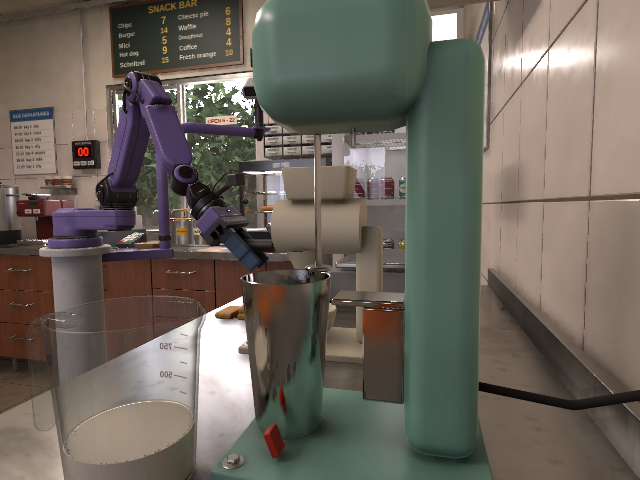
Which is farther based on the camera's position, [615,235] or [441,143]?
[615,235]

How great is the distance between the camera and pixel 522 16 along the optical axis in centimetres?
85.8

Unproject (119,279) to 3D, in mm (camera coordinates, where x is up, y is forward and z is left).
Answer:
(-230, 2360, 1167)

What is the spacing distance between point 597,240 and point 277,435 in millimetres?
415

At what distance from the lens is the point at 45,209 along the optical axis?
8.623ft

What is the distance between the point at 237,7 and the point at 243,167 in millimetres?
1178

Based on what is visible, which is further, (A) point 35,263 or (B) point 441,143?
(A) point 35,263

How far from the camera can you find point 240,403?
48.0 cm

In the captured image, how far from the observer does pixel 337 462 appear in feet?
1.10

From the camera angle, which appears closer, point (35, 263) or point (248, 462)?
point (248, 462)

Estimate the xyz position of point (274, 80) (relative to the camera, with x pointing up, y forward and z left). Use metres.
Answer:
(0.126, 0.321, 0.036)

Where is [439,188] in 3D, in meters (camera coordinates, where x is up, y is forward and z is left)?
(0.040, 0.313, -0.092)

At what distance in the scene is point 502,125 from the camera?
1.07 m

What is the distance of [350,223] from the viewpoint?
0.61 m

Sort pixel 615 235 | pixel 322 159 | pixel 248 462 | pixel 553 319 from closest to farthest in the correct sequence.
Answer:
pixel 248 462 → pixel 615 235 → pixel 553 319 → pixel 322 159

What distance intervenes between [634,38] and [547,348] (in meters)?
0.41

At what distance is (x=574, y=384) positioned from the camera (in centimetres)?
48.9

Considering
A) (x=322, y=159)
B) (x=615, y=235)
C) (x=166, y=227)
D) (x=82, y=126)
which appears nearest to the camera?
(x=615, y=235)

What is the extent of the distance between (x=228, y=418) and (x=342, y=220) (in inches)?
12.20

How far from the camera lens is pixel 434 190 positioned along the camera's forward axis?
0.31 metres

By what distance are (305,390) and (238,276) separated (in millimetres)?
1850

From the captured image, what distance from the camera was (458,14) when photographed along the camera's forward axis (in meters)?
1.79

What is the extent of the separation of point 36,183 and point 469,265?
3.79 m
